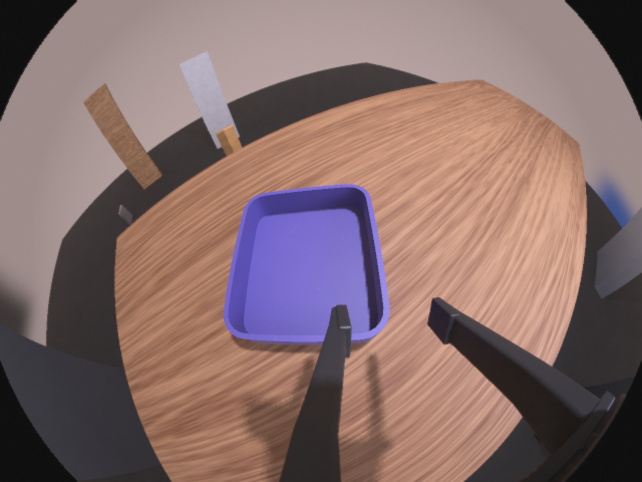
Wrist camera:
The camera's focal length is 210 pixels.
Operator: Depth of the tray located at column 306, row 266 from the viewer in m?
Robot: 0.257 m
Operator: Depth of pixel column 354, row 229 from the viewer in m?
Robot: 0.278 m
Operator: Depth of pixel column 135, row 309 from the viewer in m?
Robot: 0.249 m
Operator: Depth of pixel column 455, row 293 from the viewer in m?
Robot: 0.215 m
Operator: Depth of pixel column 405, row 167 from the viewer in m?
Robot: 0.338 m
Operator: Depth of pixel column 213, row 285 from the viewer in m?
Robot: 0.260 m
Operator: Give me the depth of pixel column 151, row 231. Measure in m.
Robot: 0.338 m
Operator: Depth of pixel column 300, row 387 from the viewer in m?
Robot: 0.185 m
